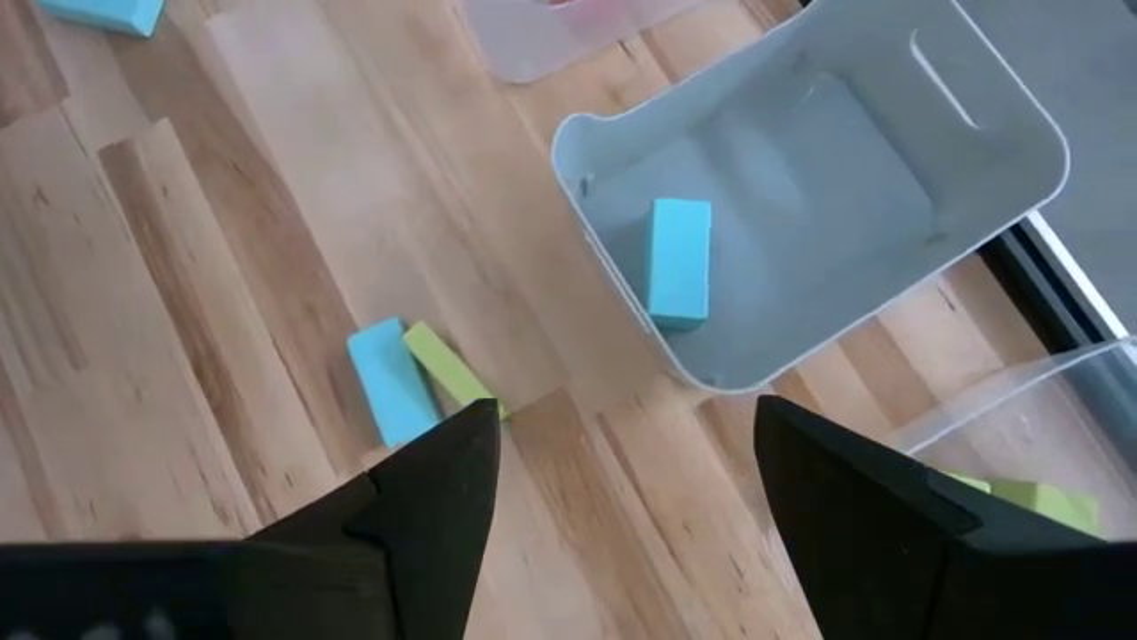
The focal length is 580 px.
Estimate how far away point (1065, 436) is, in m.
0.30
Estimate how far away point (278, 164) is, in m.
0.33
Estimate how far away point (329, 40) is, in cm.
34.5
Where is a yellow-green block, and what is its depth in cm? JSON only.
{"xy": [1068, 507], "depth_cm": 26.2}
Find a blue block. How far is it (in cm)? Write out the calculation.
Location: (677, 287)
Opposite edges: (675, 327), (680, 199)
Apparent span = sqrt((680 - 675)^2 + (327 - 199)^2) = 128 px
Physical span: about 6.5 cm
Depth = focal length * physical span / apparent span = 580 * 6.5 / 128 = 29.5 cm
